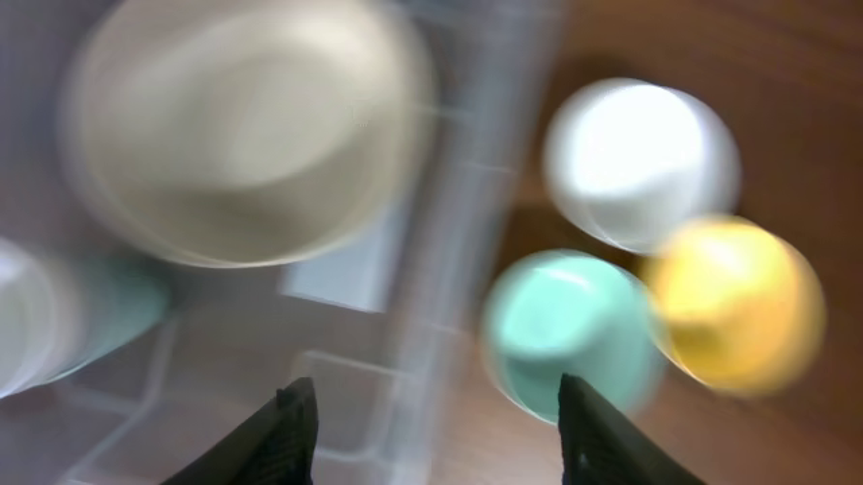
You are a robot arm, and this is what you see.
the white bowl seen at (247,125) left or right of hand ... left
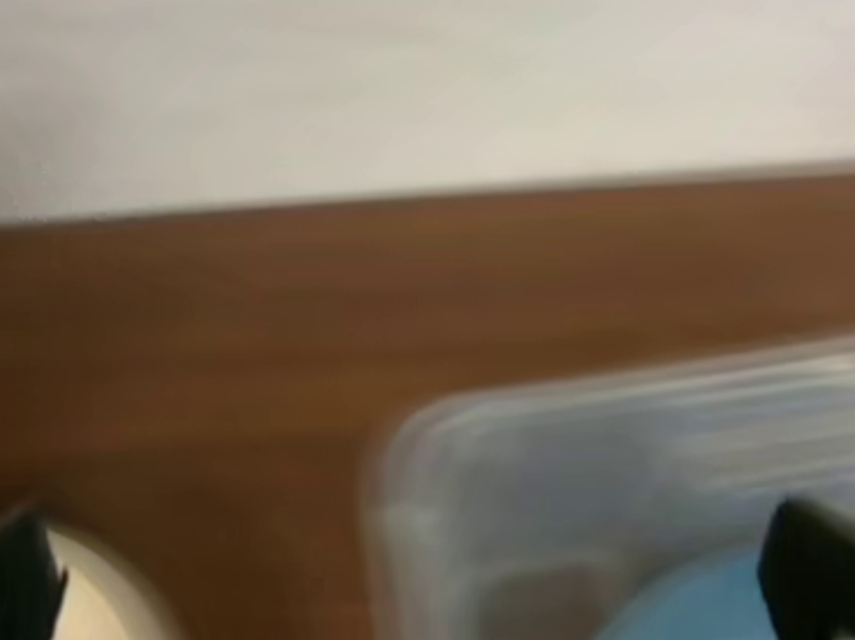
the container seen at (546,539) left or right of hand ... right
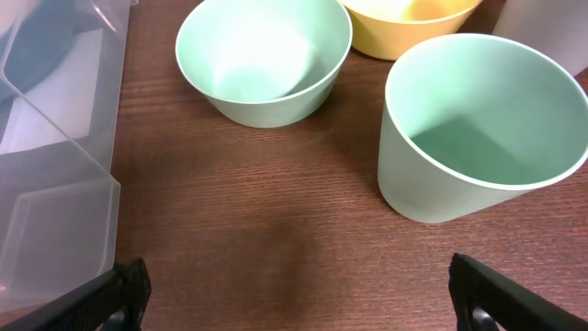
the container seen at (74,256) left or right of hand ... left
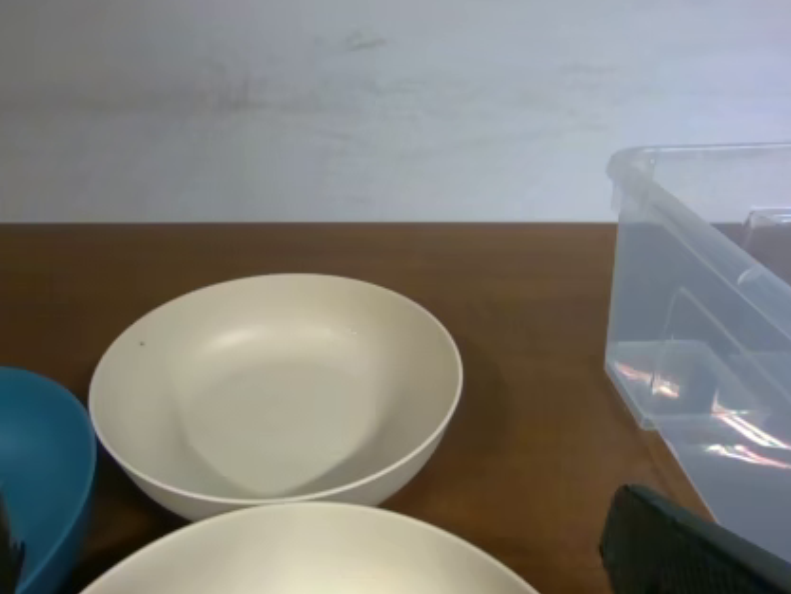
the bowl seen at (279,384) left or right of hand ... left
